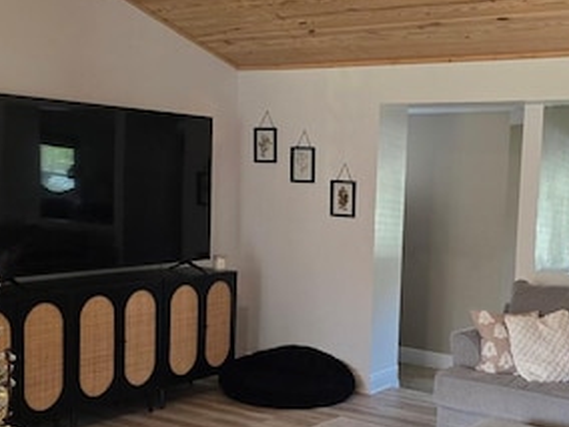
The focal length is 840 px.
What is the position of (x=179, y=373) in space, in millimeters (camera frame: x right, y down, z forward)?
(-659, 1016, 5312)

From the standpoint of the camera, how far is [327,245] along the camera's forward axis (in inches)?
233

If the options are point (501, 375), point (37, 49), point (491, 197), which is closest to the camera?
point (501, 375)

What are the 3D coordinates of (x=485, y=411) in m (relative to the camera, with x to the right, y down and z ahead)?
(1.02, 1.00, 4.10)

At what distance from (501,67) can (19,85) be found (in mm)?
2796

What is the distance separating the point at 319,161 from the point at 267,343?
1.43 metres

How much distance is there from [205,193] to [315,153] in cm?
85

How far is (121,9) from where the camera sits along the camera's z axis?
550 cm

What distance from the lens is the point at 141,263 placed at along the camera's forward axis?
528 cm

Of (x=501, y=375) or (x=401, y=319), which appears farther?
(x=401, y=319)

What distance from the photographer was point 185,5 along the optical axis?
5.39m

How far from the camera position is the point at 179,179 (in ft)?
18.0

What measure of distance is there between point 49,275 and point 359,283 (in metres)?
2.06

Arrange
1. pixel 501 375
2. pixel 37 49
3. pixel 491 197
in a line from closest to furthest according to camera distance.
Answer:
pixel 501 375, pixel 37 49, pixel 491 197

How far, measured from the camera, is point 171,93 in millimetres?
5843

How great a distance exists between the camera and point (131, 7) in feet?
18.3

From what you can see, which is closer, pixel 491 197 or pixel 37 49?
pixel 37 49

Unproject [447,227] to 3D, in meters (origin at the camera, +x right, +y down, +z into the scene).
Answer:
(1.31, 0.11, 6.64)

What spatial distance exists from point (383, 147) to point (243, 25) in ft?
3.93

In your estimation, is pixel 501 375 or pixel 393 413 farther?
pixel 393 413

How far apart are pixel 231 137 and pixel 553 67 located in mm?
2488

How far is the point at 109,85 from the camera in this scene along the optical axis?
5438 mm

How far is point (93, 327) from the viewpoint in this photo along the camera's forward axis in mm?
4756
